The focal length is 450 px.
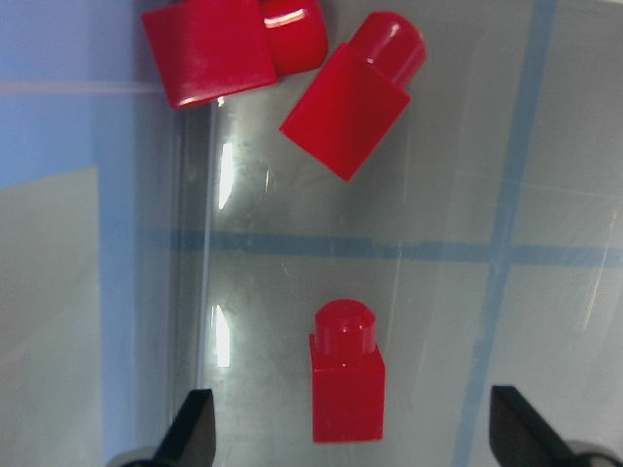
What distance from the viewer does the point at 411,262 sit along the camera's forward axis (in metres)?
0.215

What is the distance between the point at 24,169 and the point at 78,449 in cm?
8.8

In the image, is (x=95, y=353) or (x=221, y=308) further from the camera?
(x=221, y=308)

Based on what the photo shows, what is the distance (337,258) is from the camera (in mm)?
211

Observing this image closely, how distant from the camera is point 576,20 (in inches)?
7.39

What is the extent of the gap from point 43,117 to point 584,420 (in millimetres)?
290

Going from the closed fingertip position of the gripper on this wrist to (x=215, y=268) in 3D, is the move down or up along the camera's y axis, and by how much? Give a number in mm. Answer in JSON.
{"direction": "up", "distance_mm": 42}

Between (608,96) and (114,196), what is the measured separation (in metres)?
0.207

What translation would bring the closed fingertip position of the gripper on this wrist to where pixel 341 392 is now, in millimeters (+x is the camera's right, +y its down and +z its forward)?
(-1, 8, 28)

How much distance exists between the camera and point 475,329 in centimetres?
22.8

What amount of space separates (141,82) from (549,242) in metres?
0.192

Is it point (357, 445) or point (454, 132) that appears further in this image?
point (357, 445)

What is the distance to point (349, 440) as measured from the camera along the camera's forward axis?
19.5cm

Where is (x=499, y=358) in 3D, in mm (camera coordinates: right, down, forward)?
(97, 64, 235)

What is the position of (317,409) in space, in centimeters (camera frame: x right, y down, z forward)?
(0.2, 7.3, 19.0)

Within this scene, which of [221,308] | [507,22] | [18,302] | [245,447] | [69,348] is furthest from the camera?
[245,447]

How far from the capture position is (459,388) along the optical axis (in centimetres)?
23.8

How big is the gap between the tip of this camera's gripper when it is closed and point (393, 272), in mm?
73

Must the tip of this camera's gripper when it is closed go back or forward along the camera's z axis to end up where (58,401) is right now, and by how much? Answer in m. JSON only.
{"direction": "back", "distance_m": 0.039}

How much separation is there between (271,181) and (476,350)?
0.136 metres

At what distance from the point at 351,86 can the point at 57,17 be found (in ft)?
0.288

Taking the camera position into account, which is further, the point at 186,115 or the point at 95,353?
the point at 186,115

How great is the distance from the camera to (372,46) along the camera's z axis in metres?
0.155

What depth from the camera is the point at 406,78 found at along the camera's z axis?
0.161 meters

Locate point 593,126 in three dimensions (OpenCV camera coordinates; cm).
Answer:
(12.5, -4.9, 20.2)

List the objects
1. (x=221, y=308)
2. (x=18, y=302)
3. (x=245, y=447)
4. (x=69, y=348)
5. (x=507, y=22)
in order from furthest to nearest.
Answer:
(x=245, y=447), (x=221, y=308), (x=507, y=22), (x=69, y=348), (x=18, y=302)

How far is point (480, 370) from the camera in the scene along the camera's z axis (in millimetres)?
236
